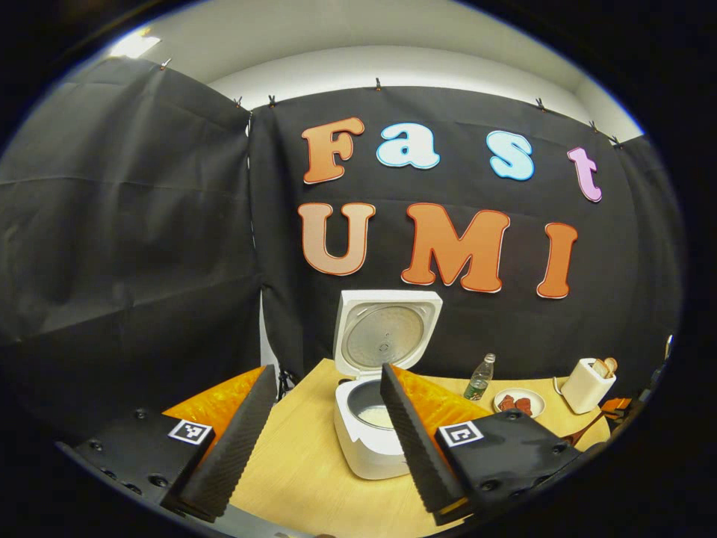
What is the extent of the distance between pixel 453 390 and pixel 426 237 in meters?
0.606

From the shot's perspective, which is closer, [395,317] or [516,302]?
[395,317]

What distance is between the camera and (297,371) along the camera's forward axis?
1.122m

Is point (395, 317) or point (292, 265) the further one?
point (292, 265)

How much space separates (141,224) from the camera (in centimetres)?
46.4

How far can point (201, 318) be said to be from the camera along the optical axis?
68.5cm

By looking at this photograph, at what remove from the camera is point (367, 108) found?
776 mm

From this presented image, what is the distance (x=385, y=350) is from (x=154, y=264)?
70.9cm

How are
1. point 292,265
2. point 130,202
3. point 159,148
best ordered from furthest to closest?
point 292,265 > point 159,148 > point 130,202

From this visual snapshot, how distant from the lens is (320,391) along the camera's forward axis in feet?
2.223

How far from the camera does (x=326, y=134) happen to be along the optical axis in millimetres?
837

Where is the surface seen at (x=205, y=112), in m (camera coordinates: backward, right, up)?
(-0.627, -0.599, 0.752)

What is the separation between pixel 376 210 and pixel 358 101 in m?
0.570

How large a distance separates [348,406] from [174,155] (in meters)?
0.991

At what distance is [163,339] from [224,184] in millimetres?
713

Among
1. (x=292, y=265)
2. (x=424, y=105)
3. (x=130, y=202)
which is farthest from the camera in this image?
(x=292, y=265)

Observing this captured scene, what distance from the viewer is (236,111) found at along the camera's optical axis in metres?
0.805

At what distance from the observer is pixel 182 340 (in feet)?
1.954

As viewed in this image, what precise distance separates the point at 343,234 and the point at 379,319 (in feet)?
1.582

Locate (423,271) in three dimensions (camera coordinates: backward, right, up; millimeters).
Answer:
(-804, 224, -10)

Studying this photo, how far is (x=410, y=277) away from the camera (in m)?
0.820

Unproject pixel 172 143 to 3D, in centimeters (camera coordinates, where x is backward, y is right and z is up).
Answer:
(-52.5, -61.9, 50.5)

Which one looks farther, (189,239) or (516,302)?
(516,302)
